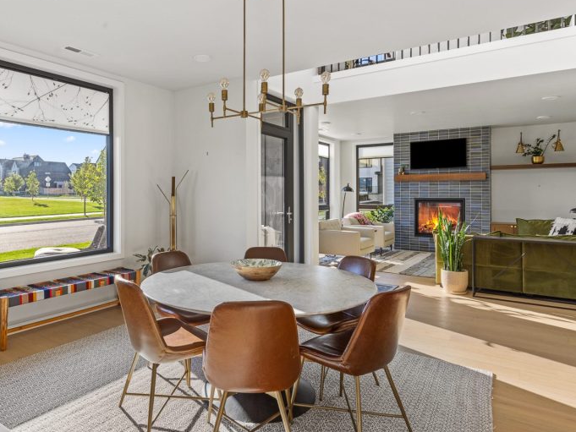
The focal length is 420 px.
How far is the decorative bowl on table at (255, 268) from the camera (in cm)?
265.6
